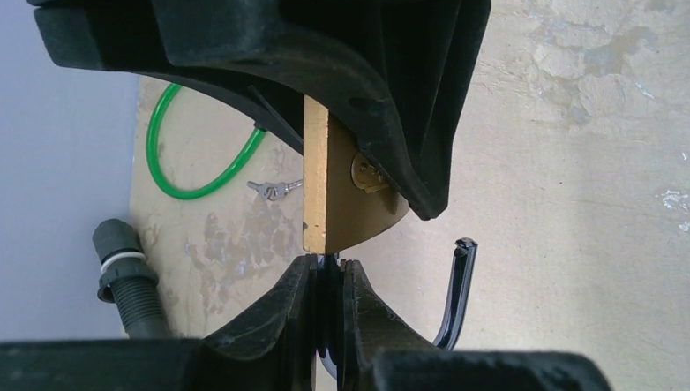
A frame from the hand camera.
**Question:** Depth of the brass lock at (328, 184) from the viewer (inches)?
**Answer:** 4.2

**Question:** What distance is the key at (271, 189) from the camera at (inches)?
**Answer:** 17.5

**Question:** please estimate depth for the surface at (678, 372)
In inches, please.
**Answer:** 9.8

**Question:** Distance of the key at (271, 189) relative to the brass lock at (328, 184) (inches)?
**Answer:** 13.7

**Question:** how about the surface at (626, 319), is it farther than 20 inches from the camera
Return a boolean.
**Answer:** False

